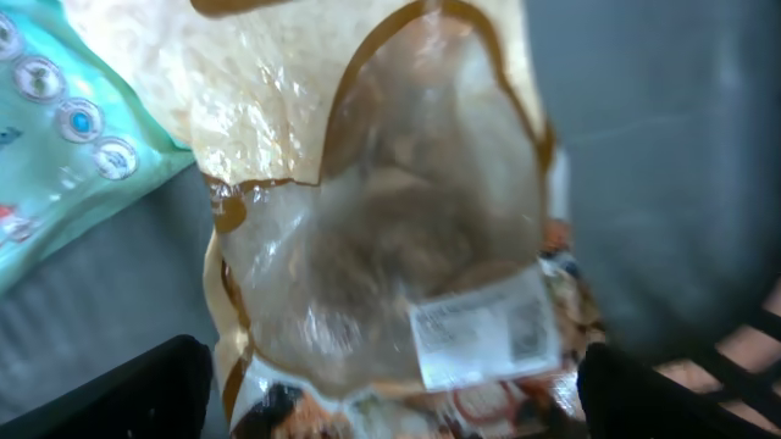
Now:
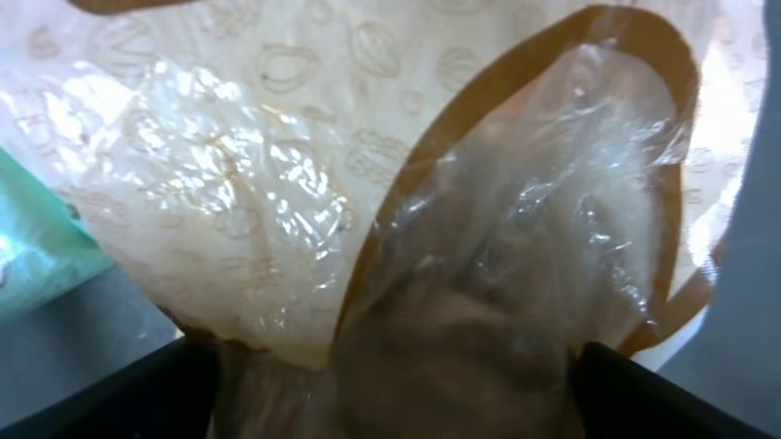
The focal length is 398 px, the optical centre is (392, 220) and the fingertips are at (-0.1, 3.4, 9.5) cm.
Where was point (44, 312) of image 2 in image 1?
[148, 203]
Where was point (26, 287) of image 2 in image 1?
[146, 173]
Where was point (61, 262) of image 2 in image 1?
[164, 158]
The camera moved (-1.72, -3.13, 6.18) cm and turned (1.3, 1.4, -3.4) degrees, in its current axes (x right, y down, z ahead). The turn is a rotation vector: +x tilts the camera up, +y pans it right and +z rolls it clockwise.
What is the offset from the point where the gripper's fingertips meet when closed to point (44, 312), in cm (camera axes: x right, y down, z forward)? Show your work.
Same point in image 1: (148, 203)
Lens distortion: small
Without the rotation = (148, 203) rotated by (-1.3, -1.4, 3.4) degrees = (136, 197)
Shift in y = 197 - 312 = -115 px
Pixels from centre = 197 - 220 = -23 px
Depth = (focal length · move down - pixels from centre · move ahead) / shift = (398 · (-3.13) - (-23) · 6.18) / (-115) = (-1245.74 - (-142.14)) / (-115) = -1103.6 / (-115) = 9.6 cm
Right of the camera ≈ -8.6 cm
Down from the camera ≈ 2.3 cm
Offset = (right, down, depth) - fingertips = (-8.6, 2.3, 9.6) - (-0.1, 3.4, 9.5) = (-8.5, -1.1, 0.1) cm
Would closing now pinch that exact spot? no
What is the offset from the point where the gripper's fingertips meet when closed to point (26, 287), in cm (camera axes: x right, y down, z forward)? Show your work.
Same point in image 1: (146, 173)
Lens distortion: small
Without the rotation = (146, 173) rotated by (-1.3, -1.4, 3.4) degrees = (136, 167)
Shift in y = 167 - 287 = -120 px
Pixels from centre = 167 - 220 = -53 px
Depth = (focal length · move down - pixels from centre · move ahead) / shift = (398 · (-3.13) - (-53) · 6.18) / (-120) = (-1245.74 - (-327.54)) / (-120) = -918.2 / (-120) = 7.7 cm
Right of the camera = (x - centre x) · depth / focal length = (26 - 392) · 7.7 / 398 = -7.1 cm
Down from the camera = (y - centre y) · depth / focal length = (287 - 220) · 7.7 / 398 = 1.3 cm
Offset = (right, down, depth) - fingertips = (-7.1, 1.3, 7.7) - (-0.1, 3.4, 9.5) = (-7.0, -2.1, -1.8) cm
Would closing now pinch that exact spot? no
